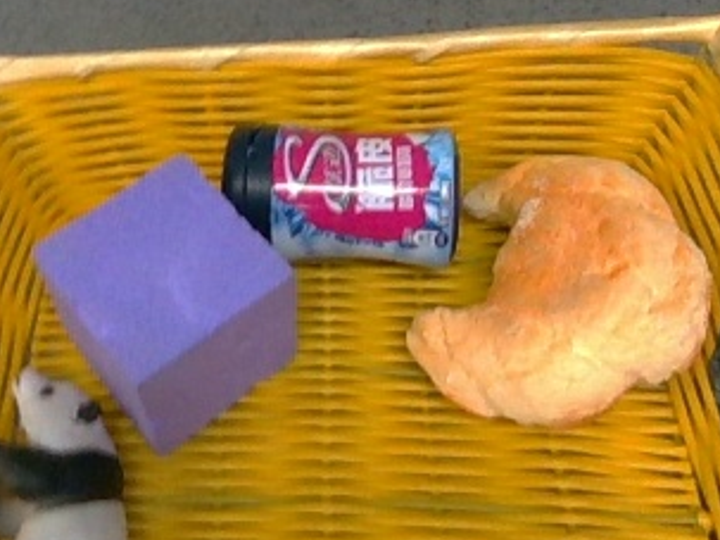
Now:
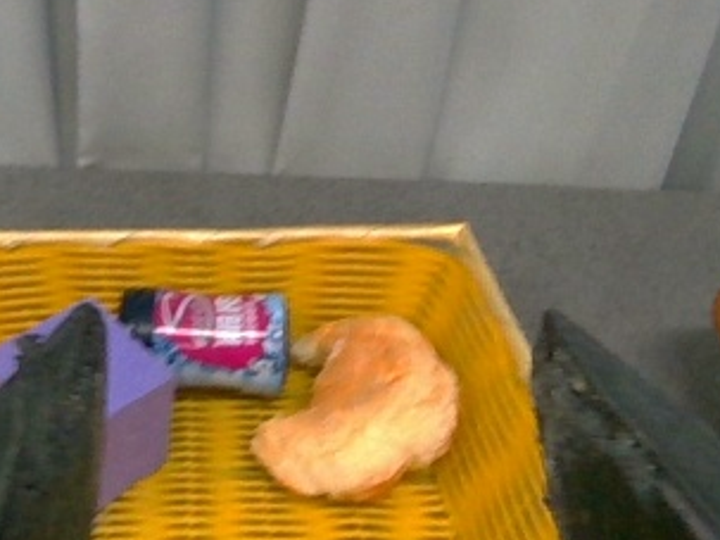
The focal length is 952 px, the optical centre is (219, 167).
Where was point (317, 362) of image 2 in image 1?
[501, 221]
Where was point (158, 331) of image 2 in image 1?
[278, 189]
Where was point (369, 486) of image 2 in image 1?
[572, 419]
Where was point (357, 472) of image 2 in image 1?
[556, 403]
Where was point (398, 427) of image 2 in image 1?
[619, 343]
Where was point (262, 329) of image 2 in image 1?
[423, 185]
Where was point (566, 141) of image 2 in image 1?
out of view
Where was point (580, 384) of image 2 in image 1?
on the gripper
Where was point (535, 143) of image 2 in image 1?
out of view
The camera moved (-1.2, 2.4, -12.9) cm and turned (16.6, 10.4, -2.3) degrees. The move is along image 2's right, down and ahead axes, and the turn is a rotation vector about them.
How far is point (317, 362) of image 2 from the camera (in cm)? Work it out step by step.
Same point in image 1: (501, 221)
Lens distortion: small
Corrected for the turn = (501, 221) rotated by (-16.6, -10.4, 2.3) degrees = (323, 512)
Parallax in y = 512 - 362 = 150 px
Pixels from centre = 512 - 167 = 345 px
Depth = (focal length * move down - pixels from centre * move ahead) / parallax = (952 * 2.4 - 345 * (-12.9)) / 150 = (2284.8 - (-4450.5)) / 150 = 6735.3 / 150 = 44.9 cm
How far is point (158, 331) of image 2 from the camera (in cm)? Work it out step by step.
Same point in image 1: (278, 189)
Lens distortion: small
Corrected for the turn = (278, 189) rotated by (-16.6, -10.4, 2.3) degrees = (95, 476)
Parallax in y = 476 - 331 = 145 px
Pixels from centre = 476 - 167 = 309 px
Depth = (focal length * move down - pixels from centre * move ahead) / parallax = (952 * 2.4 - 309 * (-12.9)) / 145 = (2284.8 - (-3986.1)) / 145 = 6270.9 / 145 = 43.2 cm
